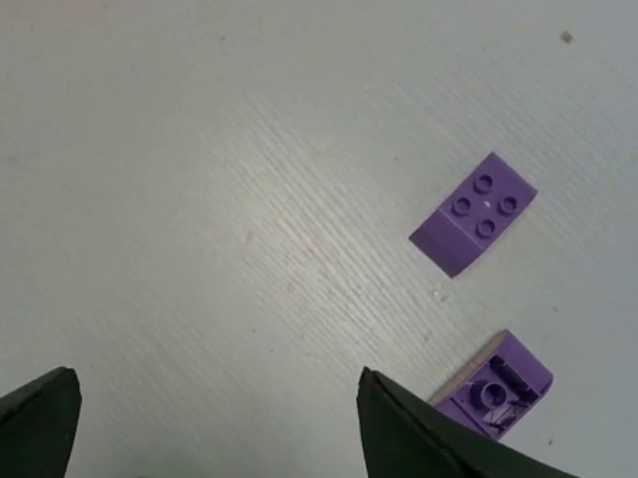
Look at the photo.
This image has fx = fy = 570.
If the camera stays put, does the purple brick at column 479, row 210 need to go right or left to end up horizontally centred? left
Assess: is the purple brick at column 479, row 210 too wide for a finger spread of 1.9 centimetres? yes
